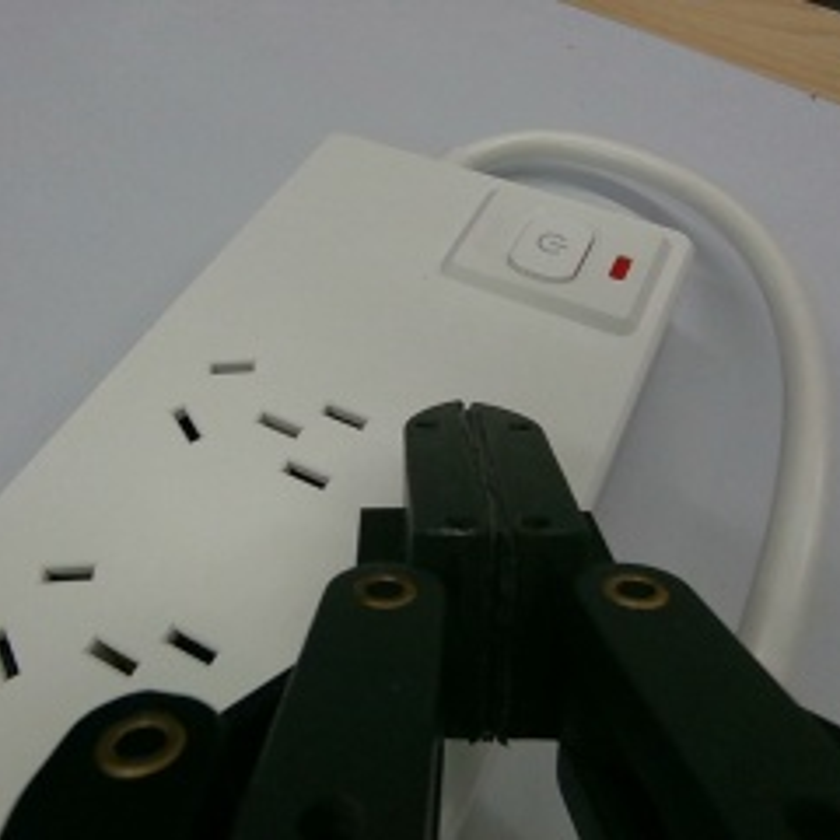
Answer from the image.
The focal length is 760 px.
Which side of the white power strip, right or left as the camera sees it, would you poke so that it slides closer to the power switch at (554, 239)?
left
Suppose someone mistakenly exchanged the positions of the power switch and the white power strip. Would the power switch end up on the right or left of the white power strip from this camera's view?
left
